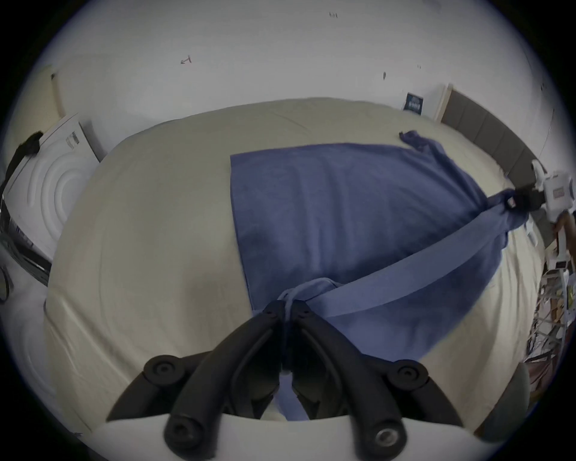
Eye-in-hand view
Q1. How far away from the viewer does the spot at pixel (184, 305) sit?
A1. 14.8 cm

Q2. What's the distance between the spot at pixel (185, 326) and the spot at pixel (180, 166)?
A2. 29.9 cm

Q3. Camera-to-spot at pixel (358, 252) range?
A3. 17.6 cm

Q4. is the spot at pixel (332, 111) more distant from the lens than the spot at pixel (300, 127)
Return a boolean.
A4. true

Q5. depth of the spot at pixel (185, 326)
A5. 13.6 cm

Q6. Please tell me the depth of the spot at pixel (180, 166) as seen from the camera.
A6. 28.8 cm

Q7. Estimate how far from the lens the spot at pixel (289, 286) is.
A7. 15.8 cm

